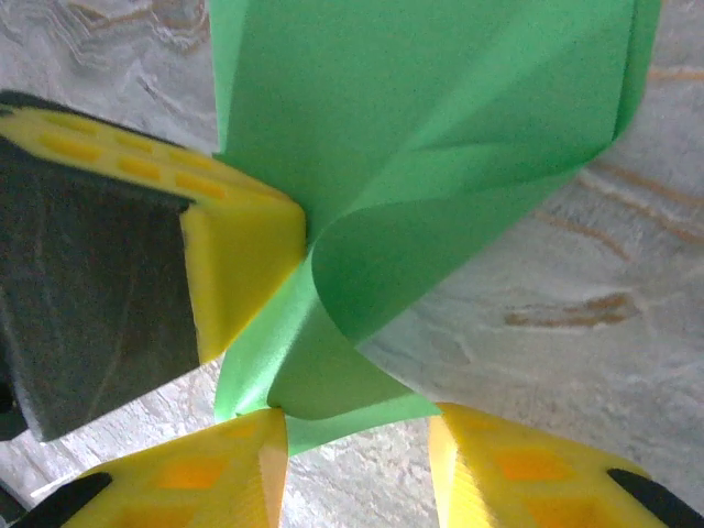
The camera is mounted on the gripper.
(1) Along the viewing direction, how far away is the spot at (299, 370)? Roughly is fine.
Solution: I'd estimate 11 cm.
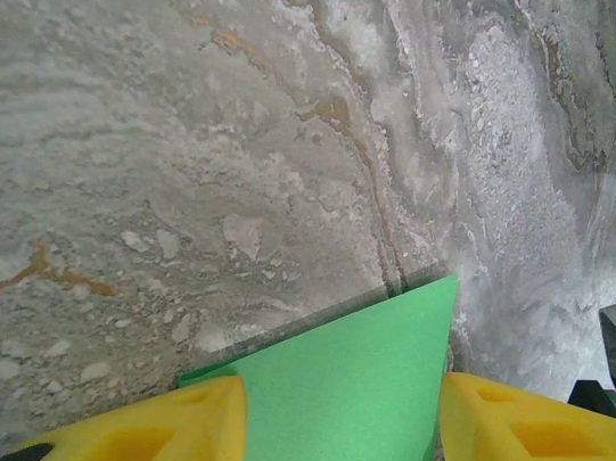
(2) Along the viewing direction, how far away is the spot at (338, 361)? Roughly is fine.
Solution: I'd estimate 12 cm.
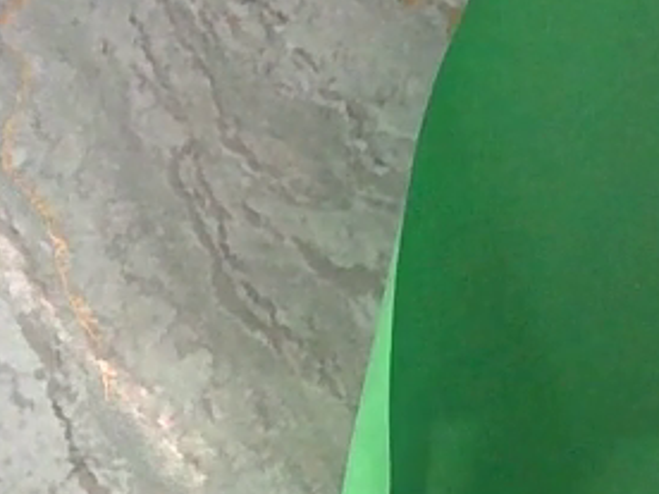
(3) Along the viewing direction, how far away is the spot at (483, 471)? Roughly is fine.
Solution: I'd estimate 12 cm.
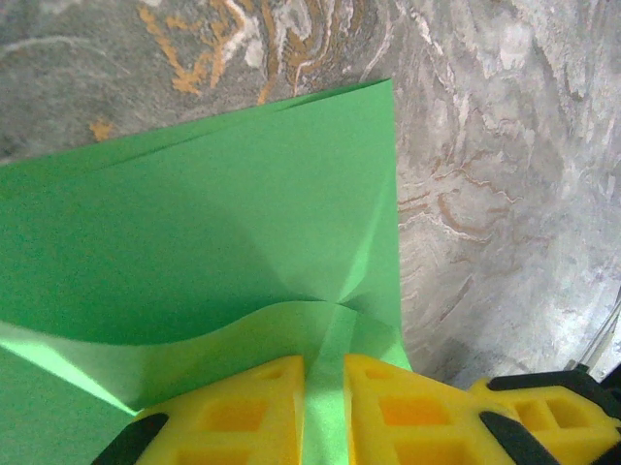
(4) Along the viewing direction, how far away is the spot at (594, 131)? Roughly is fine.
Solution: I'd estimate 22 cm.
